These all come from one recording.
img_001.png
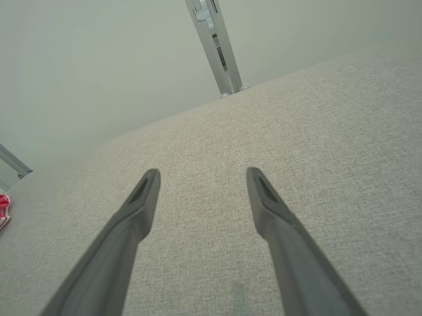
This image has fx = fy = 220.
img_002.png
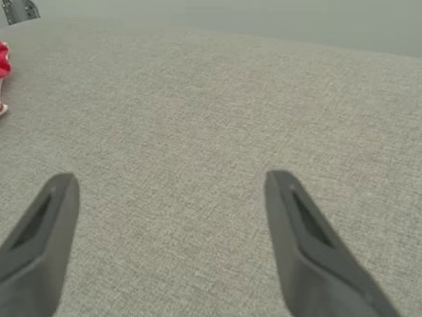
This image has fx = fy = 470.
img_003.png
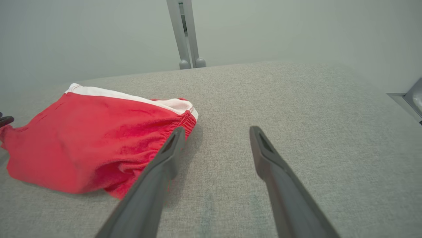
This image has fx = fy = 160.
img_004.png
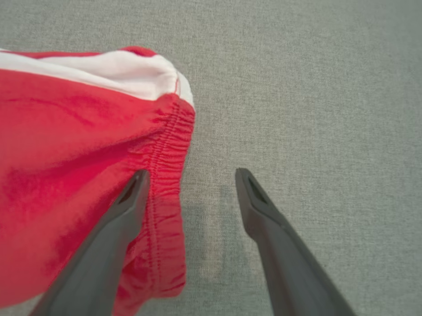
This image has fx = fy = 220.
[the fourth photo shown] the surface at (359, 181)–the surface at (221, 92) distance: 124 millimetres
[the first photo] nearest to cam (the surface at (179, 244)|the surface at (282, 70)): The surface at (179, 244)
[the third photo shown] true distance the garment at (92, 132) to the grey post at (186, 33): 543 millimetres
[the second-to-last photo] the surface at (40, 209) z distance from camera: 179 millimetres
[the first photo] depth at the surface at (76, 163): 442 millimetres
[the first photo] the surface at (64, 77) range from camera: 686 millimetres
